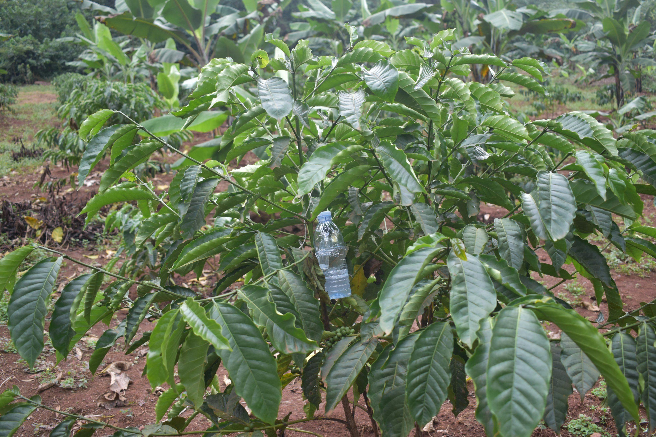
Guess how far the coffee plant stem at (212, 169) is from the lens. Answer in m. Digits only.
1.300
Does the gap between the lens and the glossy dark green leaf at (249, 362) exceed 2.2 metres? Write 1 for yes and 0 for no.
0
Give me the depth of the plastic water bottle at (332, 257). Answer in m. Digits only.
1.445
Find how much deeper the spot at (461, 134) is than the spot at (270, 371) in this image. Answer in m. Digits only.
0.314
Tell me the distance between the coffee plant stem at (212, 169) and the glossy dark green leaf at (249, 362). Answer in m. Digits only.
0.463
